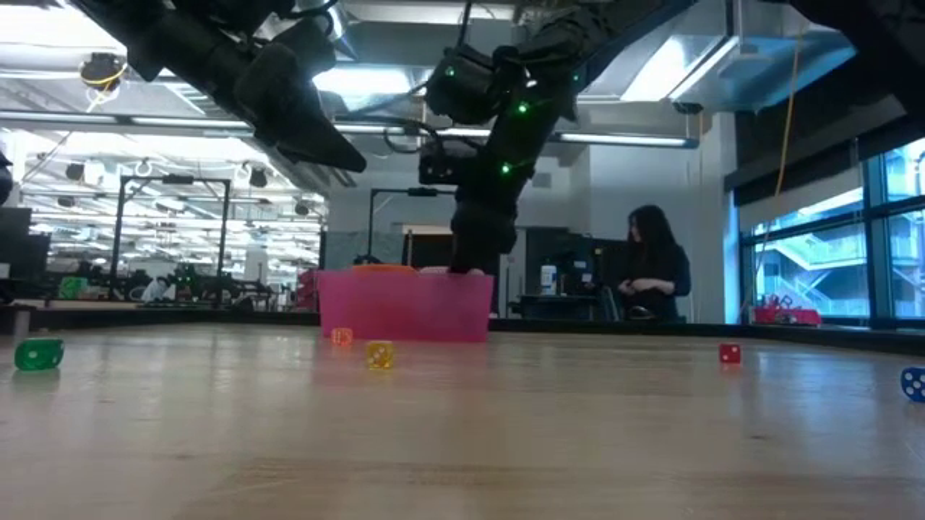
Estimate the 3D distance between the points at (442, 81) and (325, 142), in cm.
13.5
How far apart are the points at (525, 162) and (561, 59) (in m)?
0.099
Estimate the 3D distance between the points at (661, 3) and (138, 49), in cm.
46.9
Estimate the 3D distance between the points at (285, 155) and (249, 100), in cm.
14.8
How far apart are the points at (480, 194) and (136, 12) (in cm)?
34.0
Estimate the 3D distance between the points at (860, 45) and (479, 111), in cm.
35.1
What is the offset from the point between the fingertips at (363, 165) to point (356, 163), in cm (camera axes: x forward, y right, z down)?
-1.1, -0.5, 0.1
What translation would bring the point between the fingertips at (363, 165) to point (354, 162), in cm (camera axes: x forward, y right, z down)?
-1.1, -0.6, 0.0
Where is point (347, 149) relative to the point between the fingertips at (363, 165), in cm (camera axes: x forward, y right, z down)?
-1.5, -1.1, -1.2
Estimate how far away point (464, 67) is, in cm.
46.9
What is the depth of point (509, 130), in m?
0.458
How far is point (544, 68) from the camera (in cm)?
45.2
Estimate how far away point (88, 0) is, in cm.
38.6
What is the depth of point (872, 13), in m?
0.401
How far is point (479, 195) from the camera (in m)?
0.485
